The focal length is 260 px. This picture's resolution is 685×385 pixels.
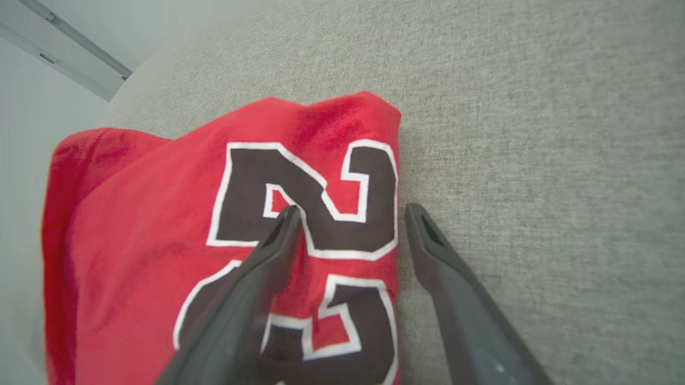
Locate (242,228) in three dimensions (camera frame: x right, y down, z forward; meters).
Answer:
(-0.041, 0.015, 0.107)

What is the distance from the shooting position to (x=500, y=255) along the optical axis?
0.09 m

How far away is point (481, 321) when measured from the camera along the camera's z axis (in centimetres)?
6.2

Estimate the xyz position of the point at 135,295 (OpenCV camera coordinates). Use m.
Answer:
(-0.098, 0.050, 0.122)

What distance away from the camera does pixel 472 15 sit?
0.14 m

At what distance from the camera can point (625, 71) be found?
0.300ft

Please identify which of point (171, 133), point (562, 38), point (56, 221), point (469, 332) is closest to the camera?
point (469, 332)

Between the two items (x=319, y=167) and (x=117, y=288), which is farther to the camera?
(x=117, y=288)

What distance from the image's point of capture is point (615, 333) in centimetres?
6.9

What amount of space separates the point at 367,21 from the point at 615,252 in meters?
0.17

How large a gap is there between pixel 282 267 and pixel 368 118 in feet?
0.20

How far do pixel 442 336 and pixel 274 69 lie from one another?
0.20m

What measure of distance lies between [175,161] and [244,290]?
9.5cm

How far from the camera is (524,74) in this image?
10.9 cm

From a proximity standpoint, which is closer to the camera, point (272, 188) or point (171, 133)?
point (272, 188)

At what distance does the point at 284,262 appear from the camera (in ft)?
0.28

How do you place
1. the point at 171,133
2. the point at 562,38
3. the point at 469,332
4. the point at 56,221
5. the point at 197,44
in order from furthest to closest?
1. the point at 197,44
2. the point at 171,133
3. the point at 56,221
4. the point at 562,38
5. the point at 469,332

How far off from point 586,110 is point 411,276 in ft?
0.29

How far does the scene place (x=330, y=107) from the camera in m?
0.10

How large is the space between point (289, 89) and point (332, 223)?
0.12 meters

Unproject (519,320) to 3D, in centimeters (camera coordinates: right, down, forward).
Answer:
(5.5, 4.0, 7.9)

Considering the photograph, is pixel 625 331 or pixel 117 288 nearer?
pixel 625 331

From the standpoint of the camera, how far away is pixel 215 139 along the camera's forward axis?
0.396ft
